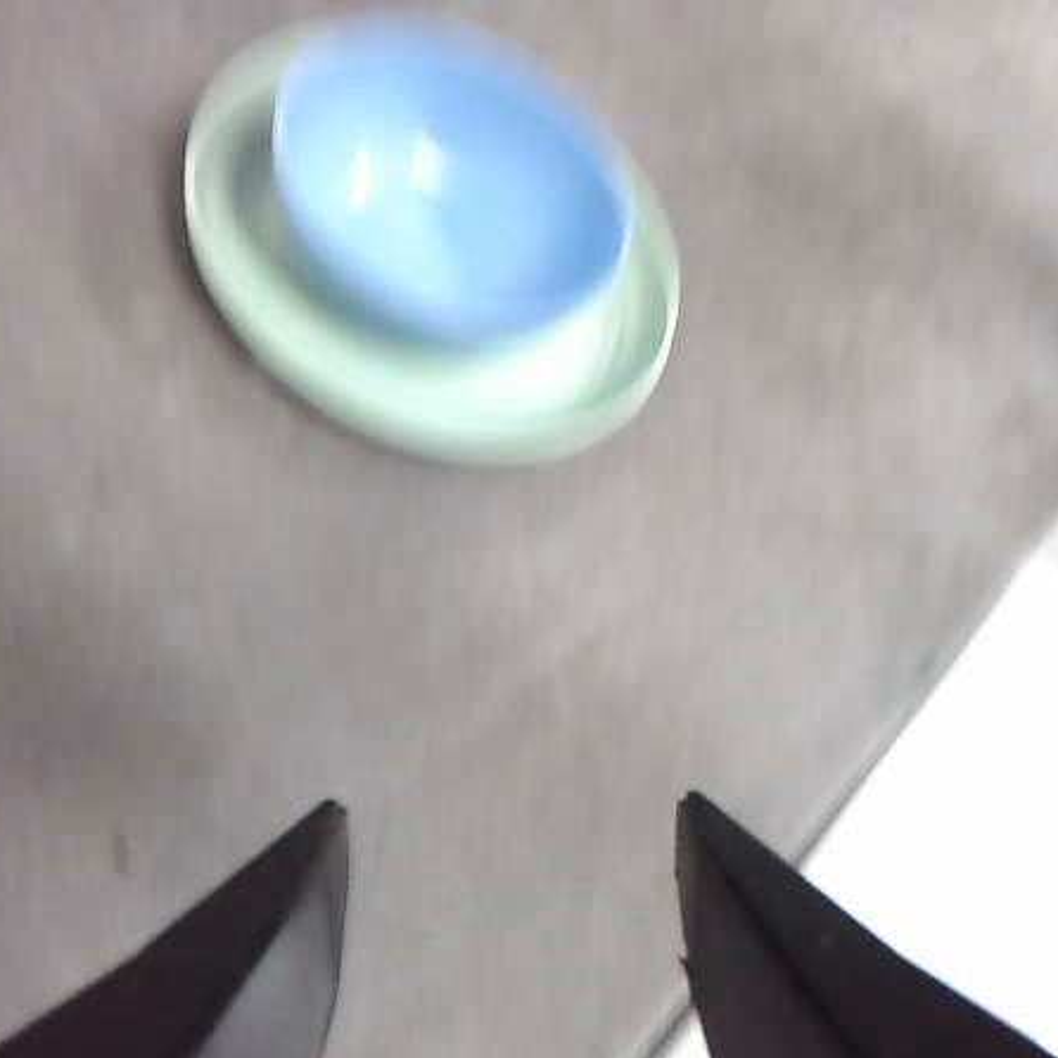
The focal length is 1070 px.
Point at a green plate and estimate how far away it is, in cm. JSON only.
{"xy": [537, 397], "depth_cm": 43.3}
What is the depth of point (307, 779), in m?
0.34
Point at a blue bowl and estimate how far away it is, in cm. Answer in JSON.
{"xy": [459, 200], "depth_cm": 45.5}
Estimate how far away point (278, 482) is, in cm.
37.6
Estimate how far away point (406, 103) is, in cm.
44.1
